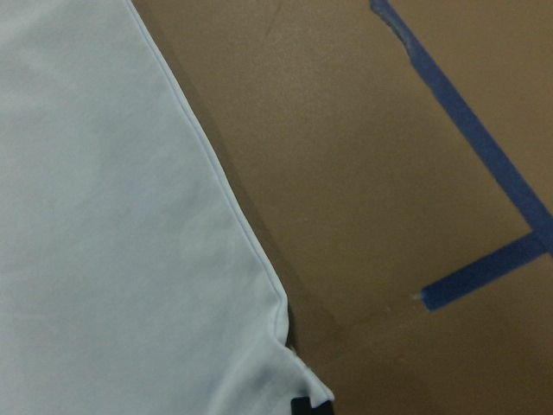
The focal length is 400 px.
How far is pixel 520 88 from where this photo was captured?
186mm

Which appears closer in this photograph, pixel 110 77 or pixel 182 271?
pixel 182 271

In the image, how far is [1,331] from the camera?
8.10 inches

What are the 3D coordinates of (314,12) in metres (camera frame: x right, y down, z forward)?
(0.021, -0.107, 0.222)

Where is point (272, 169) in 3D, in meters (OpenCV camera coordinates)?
(-0.003, -0.018, 0.200)

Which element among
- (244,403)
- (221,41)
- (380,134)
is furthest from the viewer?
(221,41)

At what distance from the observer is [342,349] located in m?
0.17

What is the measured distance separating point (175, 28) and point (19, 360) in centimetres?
20.0

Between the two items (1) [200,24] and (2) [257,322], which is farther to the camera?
(1) [200,24]

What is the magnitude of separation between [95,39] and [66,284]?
15.0 cm

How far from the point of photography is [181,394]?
0.585ft

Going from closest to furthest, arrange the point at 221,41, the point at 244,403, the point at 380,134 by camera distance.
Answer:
1. the point at 244,403
2. the point at 380,134
3. the point at 221,41

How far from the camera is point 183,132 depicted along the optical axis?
8.50 inches

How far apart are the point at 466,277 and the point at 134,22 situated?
234 millimetres

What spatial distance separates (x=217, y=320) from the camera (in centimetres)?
18.4

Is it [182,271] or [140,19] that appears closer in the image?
[182,271]

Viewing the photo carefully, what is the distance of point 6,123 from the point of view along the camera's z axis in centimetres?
24.5

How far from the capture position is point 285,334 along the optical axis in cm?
17.6

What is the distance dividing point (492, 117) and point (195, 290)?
0.527 feet

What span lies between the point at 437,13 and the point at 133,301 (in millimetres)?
212

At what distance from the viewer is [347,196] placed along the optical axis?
189mm

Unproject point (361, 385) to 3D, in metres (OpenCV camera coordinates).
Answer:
(0.035, 0.074, 0.165)

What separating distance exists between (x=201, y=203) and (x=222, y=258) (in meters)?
0.03
